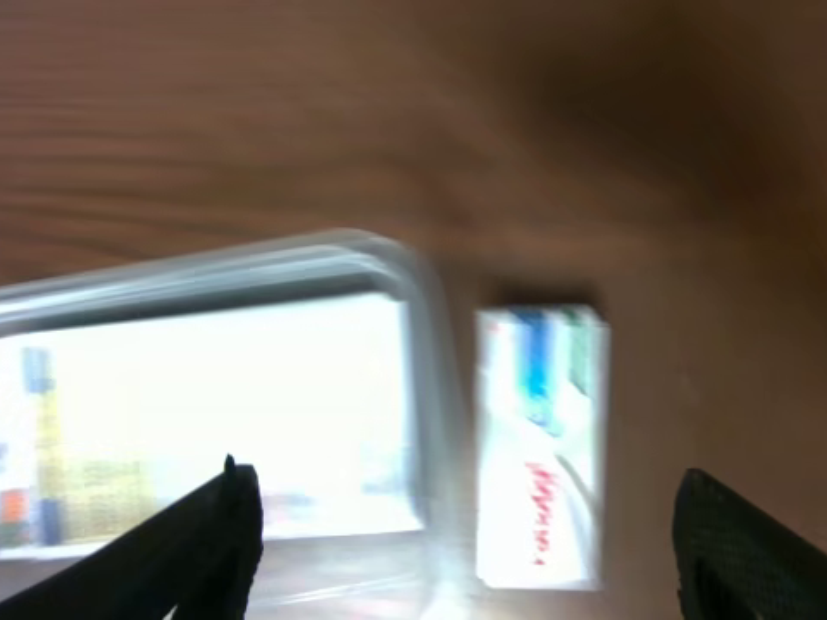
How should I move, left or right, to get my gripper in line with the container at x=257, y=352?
left
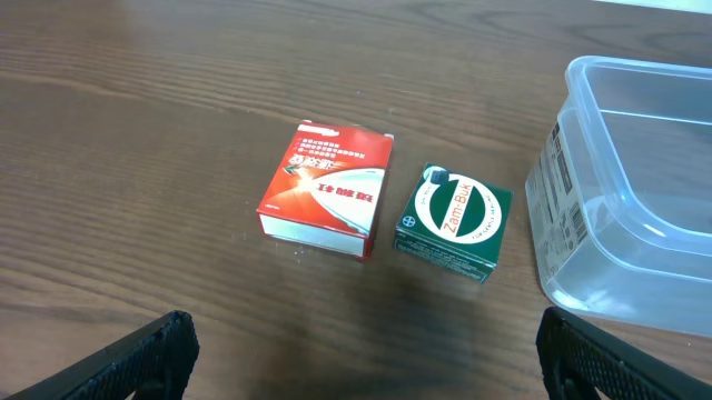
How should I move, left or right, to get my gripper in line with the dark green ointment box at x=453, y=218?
right
